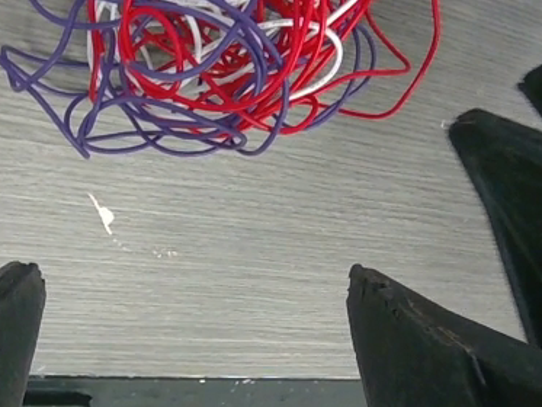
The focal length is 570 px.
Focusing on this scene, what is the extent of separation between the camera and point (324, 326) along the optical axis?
337 millimetres

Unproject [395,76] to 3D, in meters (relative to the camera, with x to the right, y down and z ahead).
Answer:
(0.055, -0.057, 0.263)

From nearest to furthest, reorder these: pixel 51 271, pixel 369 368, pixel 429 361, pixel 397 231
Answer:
pixel 429 361
pixel 369 368
pixel 51 271
pixel 397 231

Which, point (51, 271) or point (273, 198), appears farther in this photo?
point (273, 198)

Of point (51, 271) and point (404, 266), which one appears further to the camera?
point (404, 266)

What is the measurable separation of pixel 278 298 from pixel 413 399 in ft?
0.67

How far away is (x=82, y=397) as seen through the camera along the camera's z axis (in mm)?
299

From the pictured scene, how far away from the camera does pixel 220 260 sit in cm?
28.3

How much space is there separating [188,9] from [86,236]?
12.3 cm

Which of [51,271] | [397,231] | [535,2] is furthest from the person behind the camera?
[397,231]

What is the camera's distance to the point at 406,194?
304 millimetres

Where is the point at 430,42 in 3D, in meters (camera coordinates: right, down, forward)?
(0.070, -0.071, 0.261)

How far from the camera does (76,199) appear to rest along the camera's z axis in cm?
23.6

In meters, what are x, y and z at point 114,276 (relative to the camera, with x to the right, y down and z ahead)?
(-0.074, 0.035, 0.264)

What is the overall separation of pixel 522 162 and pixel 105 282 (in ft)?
0.60

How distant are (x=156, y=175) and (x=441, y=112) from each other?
14.0 centimetres

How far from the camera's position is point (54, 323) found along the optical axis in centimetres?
26.5

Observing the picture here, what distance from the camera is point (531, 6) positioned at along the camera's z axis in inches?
10.63

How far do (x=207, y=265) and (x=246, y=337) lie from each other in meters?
0.06

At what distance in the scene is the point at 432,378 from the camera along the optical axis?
100mm

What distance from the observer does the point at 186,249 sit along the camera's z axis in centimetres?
27.1

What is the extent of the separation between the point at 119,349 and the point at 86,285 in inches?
1.87

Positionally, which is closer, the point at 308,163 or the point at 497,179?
the point at 497,179
